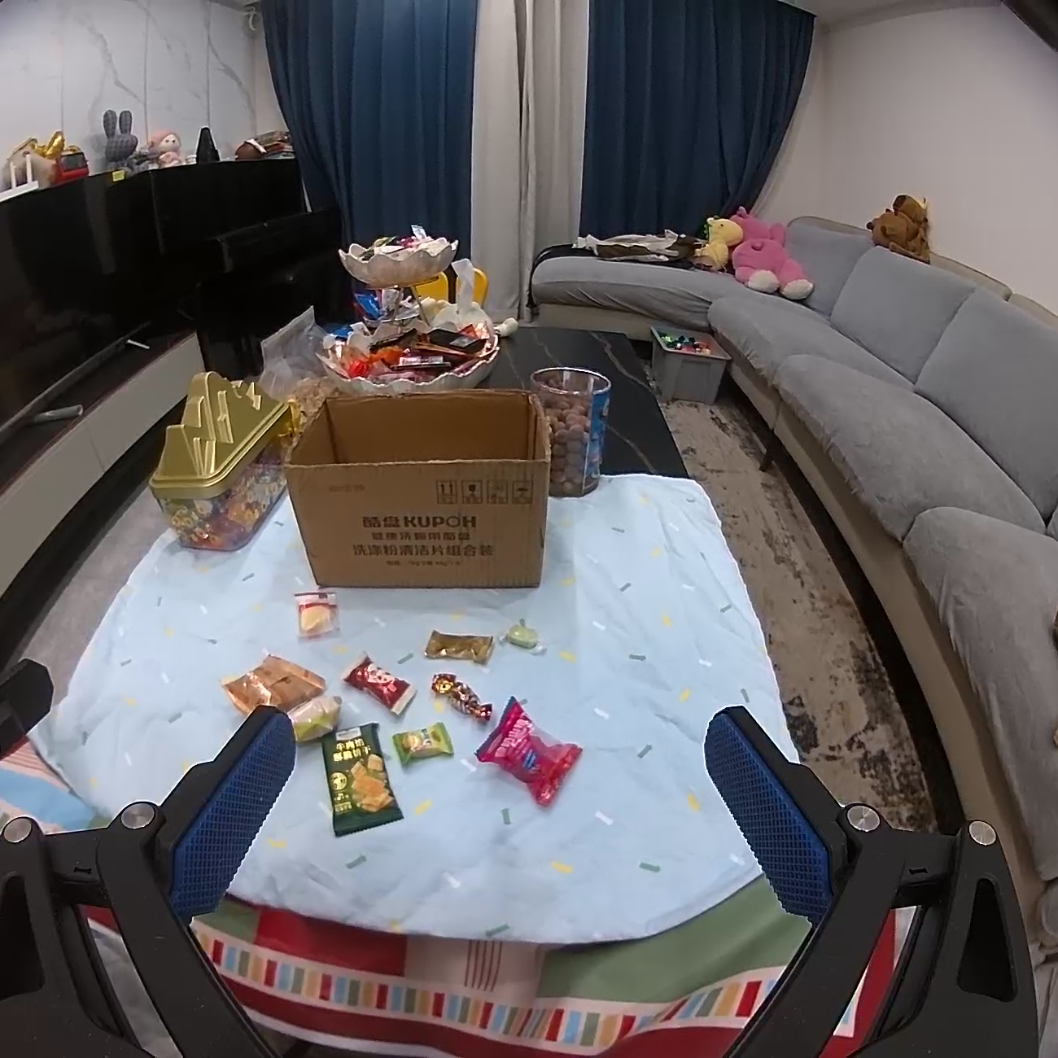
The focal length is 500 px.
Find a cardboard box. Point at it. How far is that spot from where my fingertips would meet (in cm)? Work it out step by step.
Where the fingertips would meet: at (505, 698), depth ≈ 12.9 cm
Cardboard box: at (418, 490), depth ≈ 42.3 cm
Ahead = object depth − fingertip depth = 42.3 − 12.9 = 29.4 cm
Right of the fingertips ≈ -7.1 cm
Down from the fingertips ≈ -9.6 cm
Distance = √(ahead² + right² + down²) = √(29.4² + (-7.1)² + (-9.6)²) = 31.7 cm
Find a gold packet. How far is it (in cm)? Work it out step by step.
Location: (459, 648)
Edges: (427, 644), (492, 651)
Apparent size = √((492 − 427)² + (651 − 644)²) = 65 px
True size ≈ 6.0 cm
Distance from the camera = focal length × true size / apparent size = 500 × 6.0 / 65 = 46.2 cm
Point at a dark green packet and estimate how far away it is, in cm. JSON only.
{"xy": [364, 802], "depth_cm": 33.3}
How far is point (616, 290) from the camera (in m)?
1.793
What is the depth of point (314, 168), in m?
2.057
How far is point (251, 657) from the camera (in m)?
0.437
